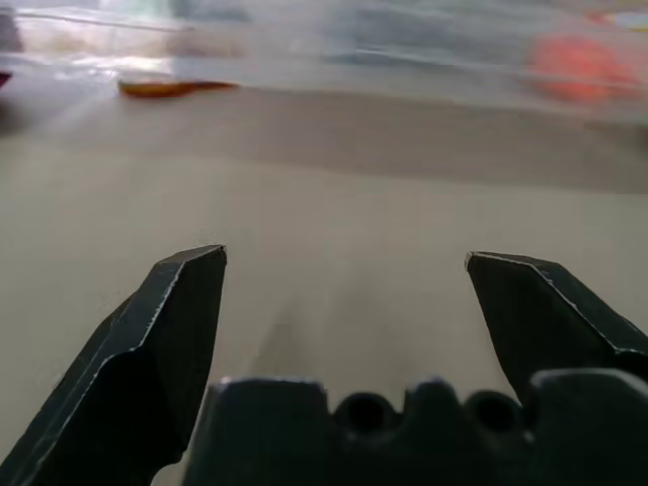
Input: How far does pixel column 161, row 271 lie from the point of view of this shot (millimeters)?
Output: 73 millimeters
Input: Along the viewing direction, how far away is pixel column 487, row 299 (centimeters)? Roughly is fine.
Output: 9 centimeters
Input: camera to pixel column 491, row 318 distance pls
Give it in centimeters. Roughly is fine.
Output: 9 centimeters
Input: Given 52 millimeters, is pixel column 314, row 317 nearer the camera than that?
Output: no
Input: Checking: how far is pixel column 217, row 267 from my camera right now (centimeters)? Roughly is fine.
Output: 9 centimeters
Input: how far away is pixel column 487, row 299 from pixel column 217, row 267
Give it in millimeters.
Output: 63 millimeters
